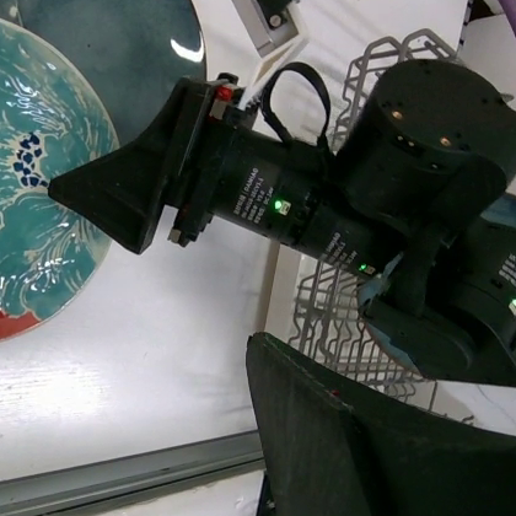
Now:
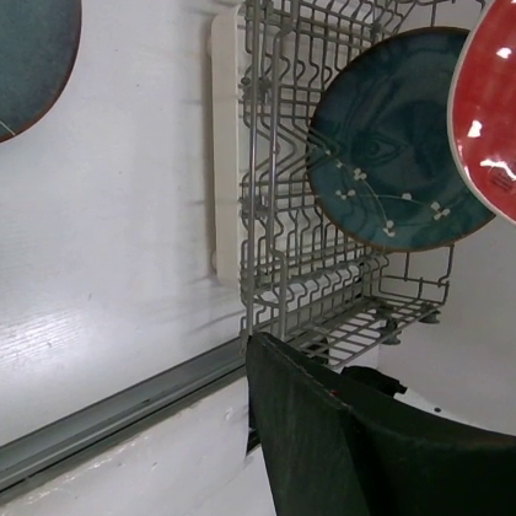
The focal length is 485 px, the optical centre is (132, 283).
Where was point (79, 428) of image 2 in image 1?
[104, 477]
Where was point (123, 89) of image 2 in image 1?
hidden
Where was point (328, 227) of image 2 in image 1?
[366, 344]
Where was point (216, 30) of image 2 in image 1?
hidden
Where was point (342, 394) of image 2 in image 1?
on the gripper
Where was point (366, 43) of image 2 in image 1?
hidden
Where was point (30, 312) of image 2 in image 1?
[92, 356]
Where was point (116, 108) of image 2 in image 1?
hidden
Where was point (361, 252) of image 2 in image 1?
[392, 375]
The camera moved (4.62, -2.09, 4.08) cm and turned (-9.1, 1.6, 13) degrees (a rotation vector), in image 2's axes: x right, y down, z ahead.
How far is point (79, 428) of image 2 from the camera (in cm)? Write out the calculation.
Match in image 1: (104, 477)
Lens distortion: small
With the camera's turn undone = (104, 477) rotated by (9.1, -1.6, -13) degrees = (126, 396)
Parallax in x = 126 - 79 = 47 px
Pixels from centre = 126 - 132 = -6 px
Depth = (focal length * move right - pixels from centre * move ahead) / parallax = (485 * 4.62 - (-6) * 4.08) / 47 = (2240.7 - (-24.48)) / 47 = 2265.18 / 47 = 48.2 cm
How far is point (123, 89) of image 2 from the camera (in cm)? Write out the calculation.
Match in image 1: hidden, so can't triangulate
Depth by eye: about 43.8 cm
